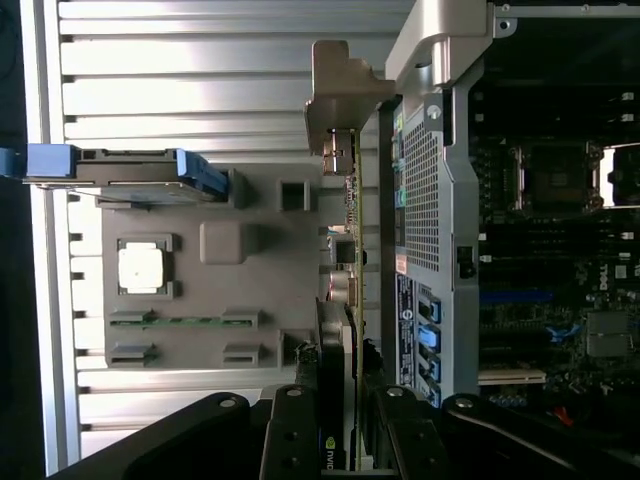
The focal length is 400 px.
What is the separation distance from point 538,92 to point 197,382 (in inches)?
17.83

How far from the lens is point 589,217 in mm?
394

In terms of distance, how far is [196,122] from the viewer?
1.313 feet

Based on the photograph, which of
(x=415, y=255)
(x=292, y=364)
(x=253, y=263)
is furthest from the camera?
(x=253, y=263)

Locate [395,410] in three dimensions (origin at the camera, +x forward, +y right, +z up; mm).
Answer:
(97, 19, -41)

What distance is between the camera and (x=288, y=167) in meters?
0.40

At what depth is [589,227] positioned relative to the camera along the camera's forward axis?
1.290ft

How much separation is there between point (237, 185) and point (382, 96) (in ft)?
0.89

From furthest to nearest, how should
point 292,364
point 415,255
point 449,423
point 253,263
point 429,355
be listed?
point 253,263 > point 292,364 > point 415,255 > point 429,355 > point 449,423

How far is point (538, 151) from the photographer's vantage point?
390 mm

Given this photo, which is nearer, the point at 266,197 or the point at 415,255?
the point at 415,255

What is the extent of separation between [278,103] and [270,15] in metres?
0.09

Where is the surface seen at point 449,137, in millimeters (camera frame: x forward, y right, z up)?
(254, 84, 69)

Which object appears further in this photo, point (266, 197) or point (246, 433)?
point (266, 197)

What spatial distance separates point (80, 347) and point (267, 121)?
0.996 ft

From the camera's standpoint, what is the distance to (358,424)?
0.424ft

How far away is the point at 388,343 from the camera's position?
39.8cm

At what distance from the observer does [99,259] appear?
0.40 meters

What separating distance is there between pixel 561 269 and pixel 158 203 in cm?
40.6

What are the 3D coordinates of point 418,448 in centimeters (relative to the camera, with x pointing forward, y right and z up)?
(7.8, 2.0, -4.1)

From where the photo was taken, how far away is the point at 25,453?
1.35 m

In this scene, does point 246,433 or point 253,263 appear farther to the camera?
point 253,263

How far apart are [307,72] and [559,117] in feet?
0.84
